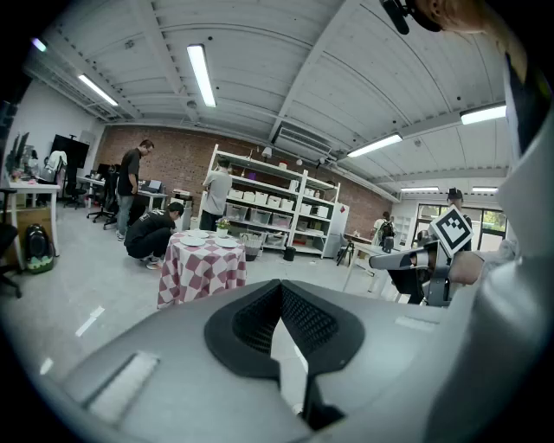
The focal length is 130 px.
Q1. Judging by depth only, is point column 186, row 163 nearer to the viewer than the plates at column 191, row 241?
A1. No

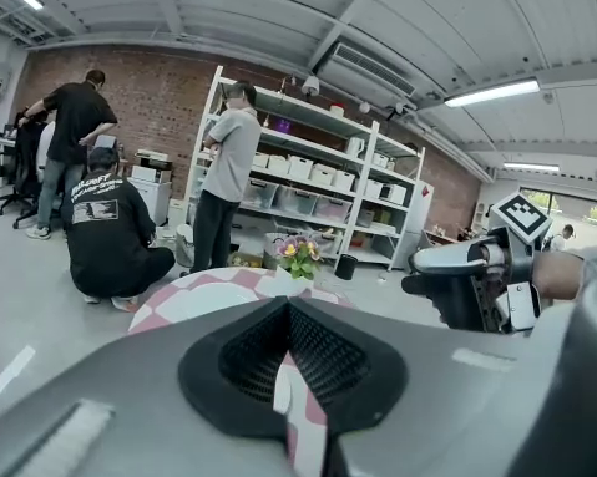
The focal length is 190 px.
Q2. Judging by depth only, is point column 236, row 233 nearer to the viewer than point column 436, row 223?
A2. Yes

